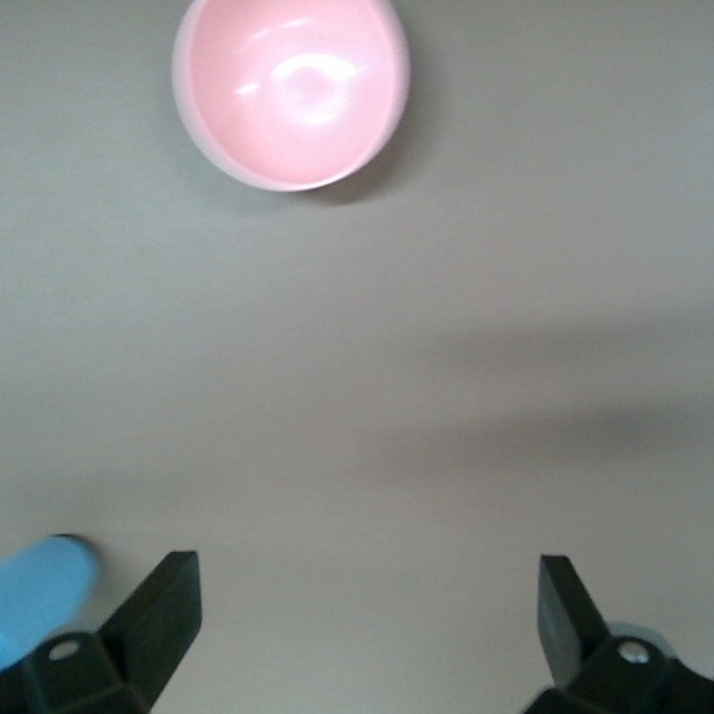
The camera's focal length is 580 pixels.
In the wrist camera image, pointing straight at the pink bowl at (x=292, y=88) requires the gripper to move up.
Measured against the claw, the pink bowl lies left.
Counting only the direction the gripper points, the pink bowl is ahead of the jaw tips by twenty-six centimetres.
